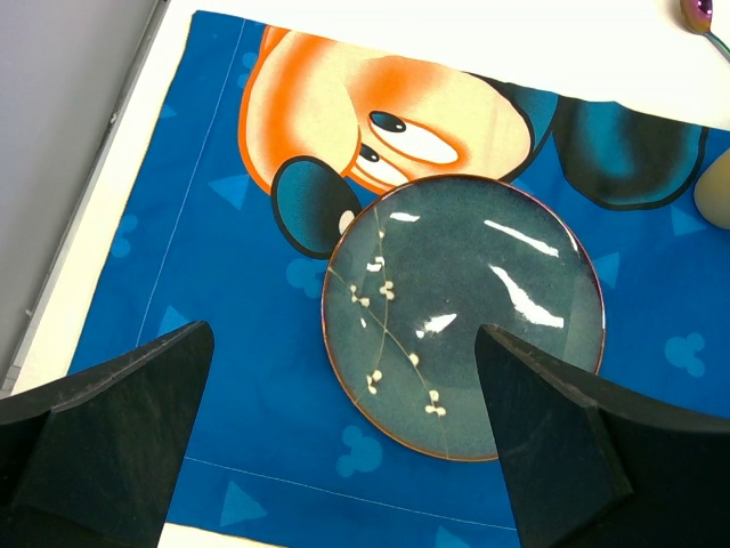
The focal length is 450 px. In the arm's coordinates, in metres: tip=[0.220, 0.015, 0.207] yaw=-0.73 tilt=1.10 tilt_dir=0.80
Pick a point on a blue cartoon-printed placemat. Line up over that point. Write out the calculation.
Blue cartoon-printed placemat: at (288, 467)
Where the gripper would land: (338, 358)
Gap right in the image ~ -0.036 m
Gap up in the image ~ -0.078 m
Image right, in the arm's axes = (cos(yaw), sin(yaw)) = (cos(-0.73), sin(-0.73)) = (0.745, -0.667)
Image up, in the arm's axes = (-sin(yaw), cos(yaw)) = (0.667, 0.745)
Move = gap right * image right + gap up * image up = -0.036 * (0.745, -0.667) + (-0.078) * (0.667, 0.745) = (-0.079, -0.034) m
New position = tip + move = (0.220, 0.015) + (-0.079, -0.034) = (0.141, -0.019) m
Distance to move = sqrt((-0.079)**2 + (-0.034)**2) = 0.086 m
Lined up before the move (within 0.02 m)? 0.086 >= 0.02, so no
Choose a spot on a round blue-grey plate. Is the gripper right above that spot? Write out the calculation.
Round blue-grey plate: at (449, 256)
Where the gripper would land: (338, 358)
Gap right in the image ~ 0.087 m
Gap up in the image ~ 0.081 m
Image right, in the arm's axes = (cos(yaw), sin(yaw)) = (cos(-0.73), sin(-0.73)) = (0.745, -0.667)
Image up, in the arm's axes = (-sin(yaw), cos(yaw)) = (0.667, 0.745)
Move = gap right * image right + gap up * image up = 0.087 * (0.745, -0.667) + 0.081 * (0.667, 0.745) = (0.119, 0.002) m
New position = tip + move = (0.220, 0.015) + (0.119, 0.002) = (0.339, 0.017) m
Distance to move = sqrt(0.119**2 + 0.002**2) = 0.119 m
Lined up (within 0.02 m)? 0.119 >= 0.02, so no
